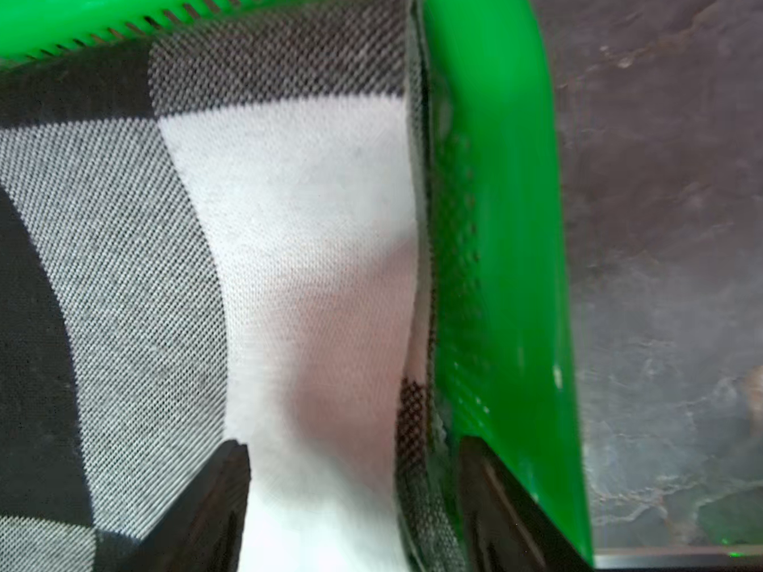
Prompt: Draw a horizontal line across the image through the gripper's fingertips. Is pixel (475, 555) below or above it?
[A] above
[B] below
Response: [B] below

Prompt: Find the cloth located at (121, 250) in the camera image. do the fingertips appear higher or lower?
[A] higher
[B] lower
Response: [B] lower

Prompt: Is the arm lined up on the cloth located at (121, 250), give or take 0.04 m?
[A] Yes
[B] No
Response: [B] No

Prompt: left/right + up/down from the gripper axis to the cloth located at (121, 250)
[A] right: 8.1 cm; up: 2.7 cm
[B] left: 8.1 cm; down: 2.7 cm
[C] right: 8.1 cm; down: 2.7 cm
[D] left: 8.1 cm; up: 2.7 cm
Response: [D] left: 8.1 cm; up: 2.7 cm

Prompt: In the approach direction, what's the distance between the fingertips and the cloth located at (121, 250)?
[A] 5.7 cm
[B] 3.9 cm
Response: [A] 5.7 cm

